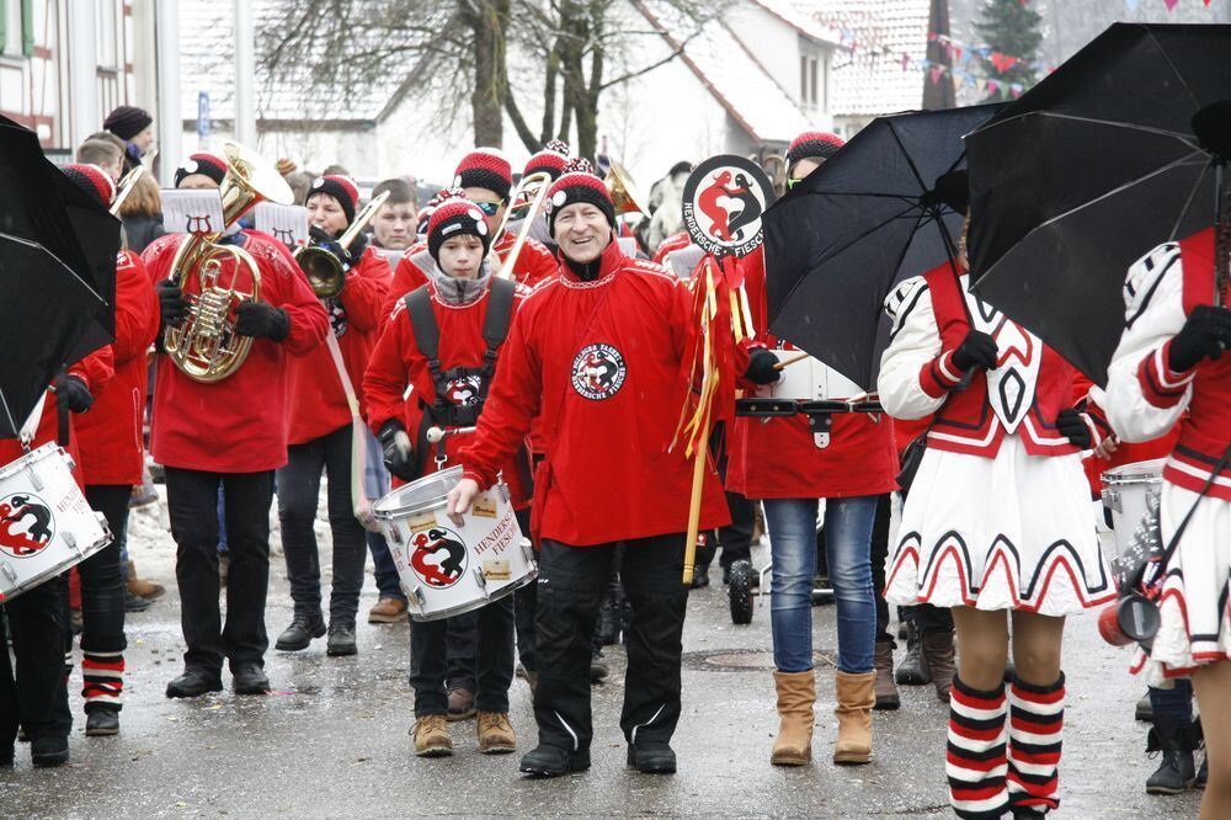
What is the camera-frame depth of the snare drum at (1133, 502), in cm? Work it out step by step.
Edge pixels: (1120, 465), (1120, 557)
Real size across the view ≈ 30.8 cm
Size in pixels = 557 - 465 = 92 px
Focal length ≈ 3510 px
Depth = focal length * real size / size in pixels = 3510 * 30.8 / 92 = 1175.1 cm
